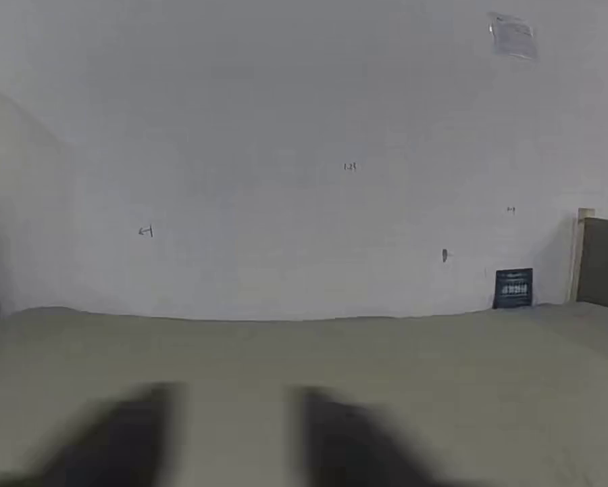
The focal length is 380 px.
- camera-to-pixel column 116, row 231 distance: 1.15 m
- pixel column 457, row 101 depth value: 1.20 m
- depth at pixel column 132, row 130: 1.11 m
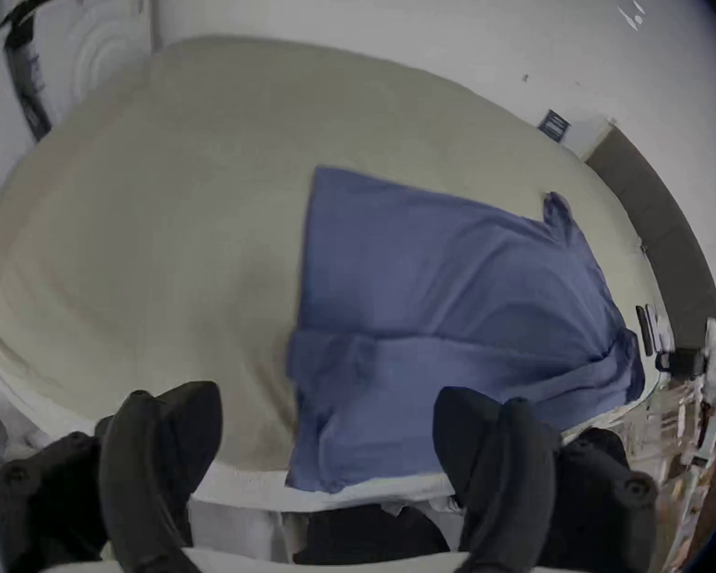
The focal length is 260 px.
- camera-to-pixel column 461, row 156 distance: 0.45 m
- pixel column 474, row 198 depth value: 0.39 m
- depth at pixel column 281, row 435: 0.19 m
